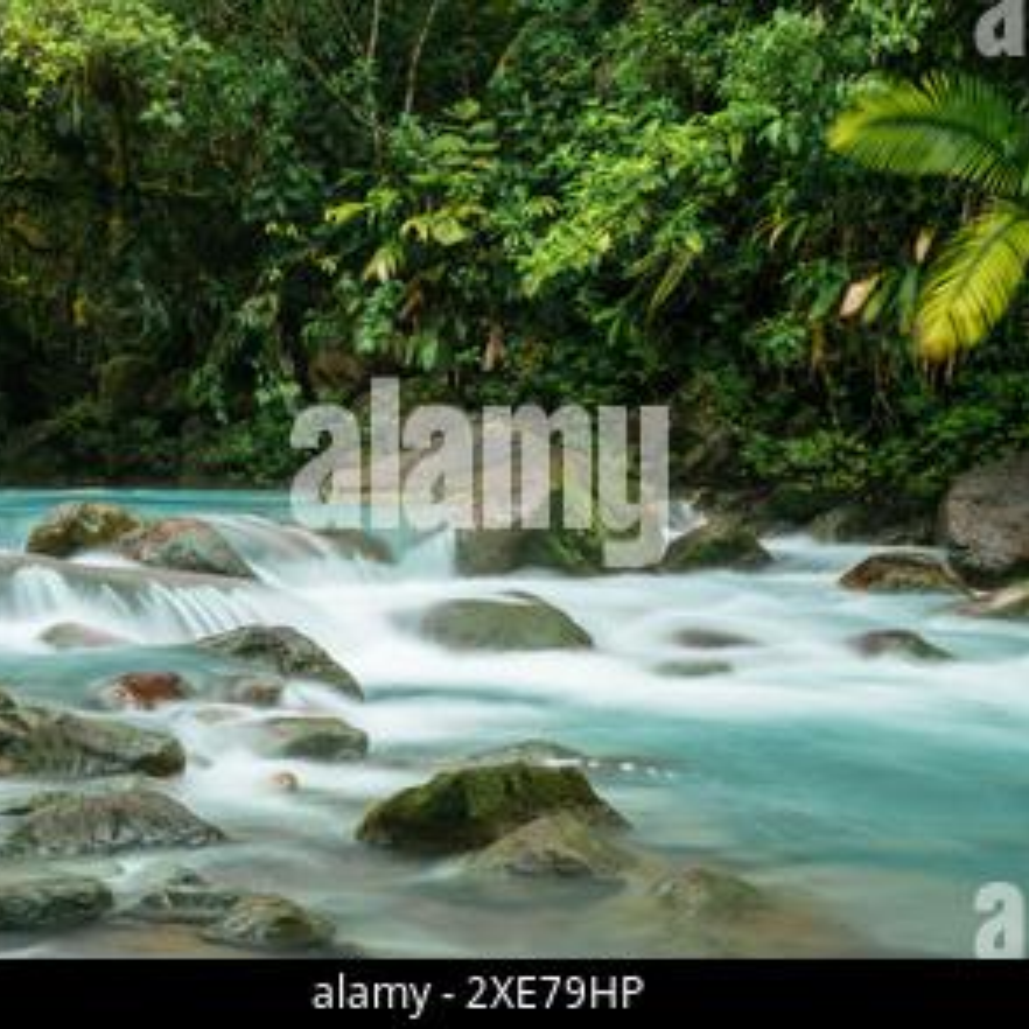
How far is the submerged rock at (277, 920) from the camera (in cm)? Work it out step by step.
Edges: (206, 926), (334, 944)
True size ≈ 33.2 cm
Size in pixels = sqrt((334 - 206)^2 + (944 - 926)^2) = 129 px
Focal length ≈ 1620 px
Distance = focal length * true size / size in pixels = 1620 * 33.2 / 129 = 416.9 cm
